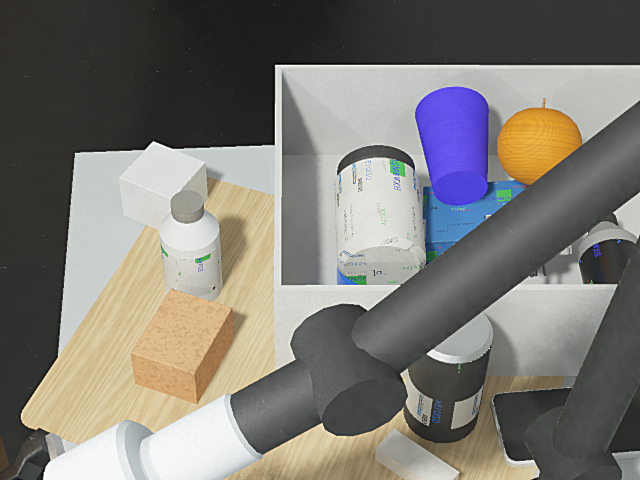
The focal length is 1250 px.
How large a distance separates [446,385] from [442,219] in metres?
0.221

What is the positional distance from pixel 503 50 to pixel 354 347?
194.0 centimetres

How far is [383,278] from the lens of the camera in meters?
1.147

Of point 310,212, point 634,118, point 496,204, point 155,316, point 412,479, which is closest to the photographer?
point 634,118

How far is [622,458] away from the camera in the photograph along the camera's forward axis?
1080mm

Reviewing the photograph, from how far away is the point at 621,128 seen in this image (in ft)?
2.256

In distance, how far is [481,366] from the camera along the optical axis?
1017 mm

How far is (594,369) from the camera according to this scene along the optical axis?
2.818 ft

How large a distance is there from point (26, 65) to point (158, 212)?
1383 millimetres

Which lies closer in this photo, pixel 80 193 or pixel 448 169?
pixel 448 169

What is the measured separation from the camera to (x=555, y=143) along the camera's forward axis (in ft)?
3.750

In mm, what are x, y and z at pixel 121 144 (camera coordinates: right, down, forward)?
(-375, -180, 2352)

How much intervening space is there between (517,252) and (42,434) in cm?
33.0

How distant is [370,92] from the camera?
1.271 m

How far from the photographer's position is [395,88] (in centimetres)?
126.8

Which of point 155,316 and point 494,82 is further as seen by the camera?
point 494,82

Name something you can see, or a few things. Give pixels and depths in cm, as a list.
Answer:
- cup [455, 143]: 117.6 cm
- bottle [191, 247]: 112.8 cm

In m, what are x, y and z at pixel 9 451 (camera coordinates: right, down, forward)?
(-0.468, 0.319, 1.878)
